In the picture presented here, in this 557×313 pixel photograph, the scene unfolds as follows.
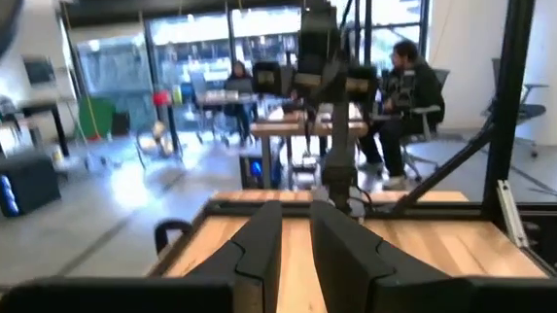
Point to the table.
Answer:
[307,128]

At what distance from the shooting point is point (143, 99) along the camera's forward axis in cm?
479.2

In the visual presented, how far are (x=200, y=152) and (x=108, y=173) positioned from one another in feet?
4.281

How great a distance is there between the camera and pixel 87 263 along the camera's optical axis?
2.101 meters

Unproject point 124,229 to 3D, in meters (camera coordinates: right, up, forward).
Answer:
(-1.276, -0.609, 2.551)

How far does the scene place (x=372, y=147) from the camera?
3262 mm

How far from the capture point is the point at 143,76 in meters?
4.690

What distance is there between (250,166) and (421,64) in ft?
5.733

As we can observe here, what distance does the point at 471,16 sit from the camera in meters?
3.912

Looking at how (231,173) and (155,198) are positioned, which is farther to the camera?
(231,173)

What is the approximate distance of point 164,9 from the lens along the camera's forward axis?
448.5cm

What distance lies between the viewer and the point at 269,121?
2.250 m

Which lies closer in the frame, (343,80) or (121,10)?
(343,80)

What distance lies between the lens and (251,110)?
4305 millimetres

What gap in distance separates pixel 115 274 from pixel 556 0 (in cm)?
485.2

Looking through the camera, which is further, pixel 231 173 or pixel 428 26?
pixel 428 26

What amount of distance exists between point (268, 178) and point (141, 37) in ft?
11.703

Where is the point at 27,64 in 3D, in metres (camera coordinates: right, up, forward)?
(-3.058, 1.120, 3.716)
